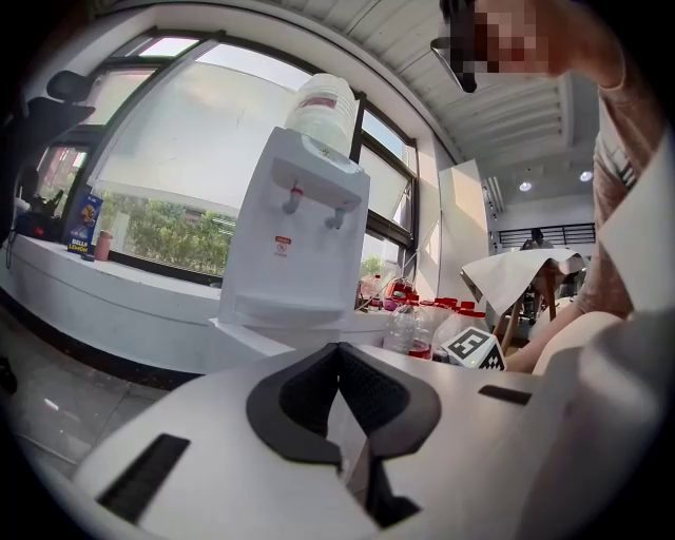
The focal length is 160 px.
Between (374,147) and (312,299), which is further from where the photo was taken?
(374,147)

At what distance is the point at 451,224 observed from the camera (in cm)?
124.0

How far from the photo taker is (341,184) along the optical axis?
36.8 centimetres

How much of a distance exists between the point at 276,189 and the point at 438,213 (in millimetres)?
1573

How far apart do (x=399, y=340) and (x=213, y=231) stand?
1.13 metres

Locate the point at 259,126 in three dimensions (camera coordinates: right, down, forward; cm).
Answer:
(-51.2, -94.6, 79.7)

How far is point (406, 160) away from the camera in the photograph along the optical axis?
173.4 centimetres

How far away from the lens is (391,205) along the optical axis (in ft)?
4.92

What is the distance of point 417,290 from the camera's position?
1417 mm

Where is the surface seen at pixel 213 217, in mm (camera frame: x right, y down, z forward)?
(-659, -265, 711)

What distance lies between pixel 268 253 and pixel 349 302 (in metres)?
0.22

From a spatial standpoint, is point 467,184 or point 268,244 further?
point 467,184

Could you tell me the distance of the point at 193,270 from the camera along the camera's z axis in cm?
61.8

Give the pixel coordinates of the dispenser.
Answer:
(300,212)

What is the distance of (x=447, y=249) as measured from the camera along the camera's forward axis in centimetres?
124.6

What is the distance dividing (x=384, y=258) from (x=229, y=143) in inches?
60.48

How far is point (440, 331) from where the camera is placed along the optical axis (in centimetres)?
59.2
